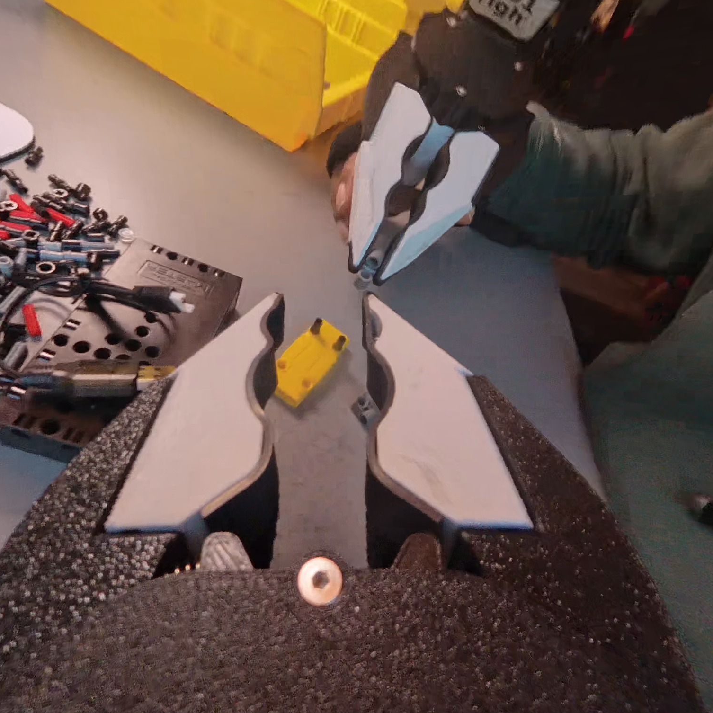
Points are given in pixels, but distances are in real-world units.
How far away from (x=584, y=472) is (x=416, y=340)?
0.204 meters

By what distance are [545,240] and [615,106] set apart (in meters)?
1.000

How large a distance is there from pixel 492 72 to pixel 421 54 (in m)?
0.041

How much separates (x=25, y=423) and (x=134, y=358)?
0.134 ft

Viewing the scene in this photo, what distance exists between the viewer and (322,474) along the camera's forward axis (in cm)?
18.2

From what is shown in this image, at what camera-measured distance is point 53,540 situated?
0.058 meters

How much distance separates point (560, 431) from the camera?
0.871ft

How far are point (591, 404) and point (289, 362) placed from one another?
22.9 cm

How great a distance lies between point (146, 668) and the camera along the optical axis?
44 millimetres

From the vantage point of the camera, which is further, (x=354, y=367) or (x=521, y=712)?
(x=354, y=367)

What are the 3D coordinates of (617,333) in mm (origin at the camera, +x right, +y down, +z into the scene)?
(321, -31, 500)

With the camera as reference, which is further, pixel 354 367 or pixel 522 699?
pixel 354 367

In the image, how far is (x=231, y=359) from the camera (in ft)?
0.320

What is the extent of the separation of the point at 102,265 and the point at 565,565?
230 mm

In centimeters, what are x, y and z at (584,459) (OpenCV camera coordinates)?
(14.4, 6.6, 26.0)

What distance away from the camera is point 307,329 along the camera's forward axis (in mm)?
227

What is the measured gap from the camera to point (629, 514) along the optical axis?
0.241 metres

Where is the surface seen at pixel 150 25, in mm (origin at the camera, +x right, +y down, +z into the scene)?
(-173, -276, 294)

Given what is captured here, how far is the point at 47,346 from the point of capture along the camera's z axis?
0.455 ft

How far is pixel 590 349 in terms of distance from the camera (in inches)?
18.10
